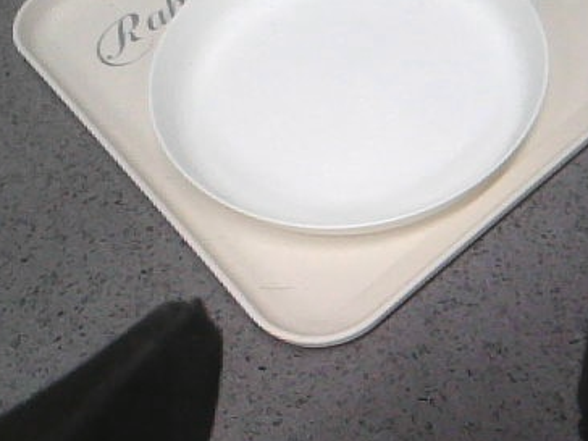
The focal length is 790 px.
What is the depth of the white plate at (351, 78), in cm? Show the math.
Actual size ≈ 18.0 cm
Edge pixels: (151, 80), (545, 80)
Size in the image = 545 − 151 = 394 px
Distance = focal length × actual size / size in the image = 790 × 18.0 / 394 = 36.1 cm
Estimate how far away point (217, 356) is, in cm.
11.6
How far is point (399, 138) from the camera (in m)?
0.358
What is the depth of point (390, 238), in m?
0.331
